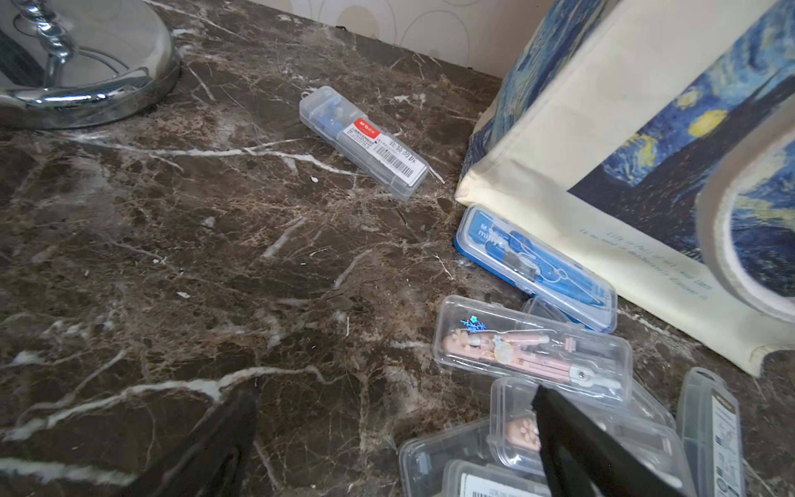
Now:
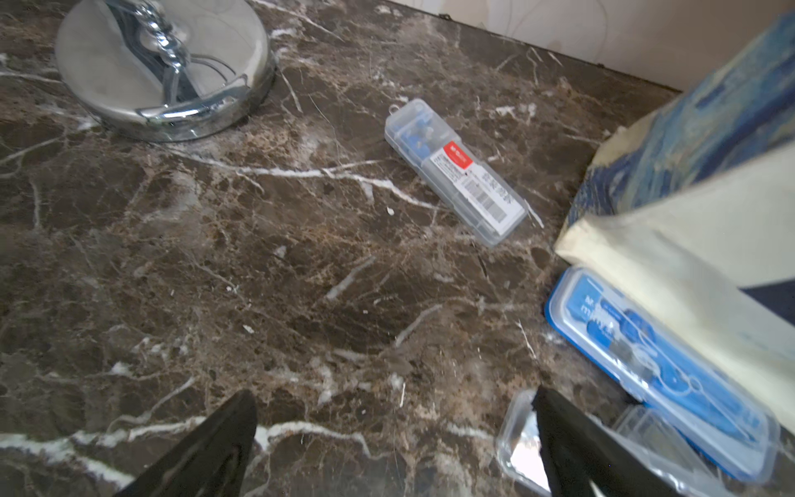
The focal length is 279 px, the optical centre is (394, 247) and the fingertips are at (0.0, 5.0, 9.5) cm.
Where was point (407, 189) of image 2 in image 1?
[327, 161]
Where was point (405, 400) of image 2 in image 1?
[351, 329]
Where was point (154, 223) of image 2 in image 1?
[54, 207]
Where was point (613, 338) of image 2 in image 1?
[504, 251]
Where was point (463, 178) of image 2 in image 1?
[374, 145]
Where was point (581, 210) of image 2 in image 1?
[469, 166]
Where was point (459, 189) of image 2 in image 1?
[372, 154]
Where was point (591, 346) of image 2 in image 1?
[491, 260]
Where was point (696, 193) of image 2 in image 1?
[525, 120]
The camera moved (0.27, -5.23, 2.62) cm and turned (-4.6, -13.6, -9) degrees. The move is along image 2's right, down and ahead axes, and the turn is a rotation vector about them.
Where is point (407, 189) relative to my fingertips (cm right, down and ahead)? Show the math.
In image 1: (327, 161)
Lens distortion: small
With the camera's turn undone = (327, 161) rotated by (4.6, 13.6, 9) degrees = (409, 134)
Disparity in y = 134 - 189 = -55 px
Pixels from centre = 134 - 247 = -113 px
Depth = (focal length * move down - pixels from centre * move ahead) / disparity = (279 * (-5.23) - (-113) * 2.62) / (-55) = (-1459.17 - (-296.06)) / (-55) = -1163.11 / (-55) = 21.1 cm
Right of the camera ≈ 1.0 cm
Down from the camera ≈ -4.1 cm
Offset = (right, down, depth) - fingertips = (1.0, -4.1, 21.1) - (0.0, 5.0, 9.5) = (1.0, -9.1, 11.6) cm
Between the fingers? no
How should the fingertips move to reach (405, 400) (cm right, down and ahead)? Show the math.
In image 1: (351, 329)
Lens distortion: small
With the camera's turn undone = (351, 329) rotated by (4.6, 13.6, 9) degrees = (407, 302)
Disparity in y = 302 - 400 = -98 px
Pixels from centre = 302 - 247 = 55 px
Depth = (focal length * move down - pixels from centre * move ahead) / disparity = (279 * (-5.23) - 55 * 2.62) / (-98) = (-1459.17 - 144.1) / (-98) = -1603.27 / (-98) = 16.4 cm
Right of the camera ≈ 0.7 cm
Down from the camera ≈ 8.4 cm
Offset = (right, down, depth) - fingertips = (0.7, 8.4, 16.4) - (0.0, 5.0, 9.5) = (0.7, 3.4, 6.9) cm
Between the fingers? no
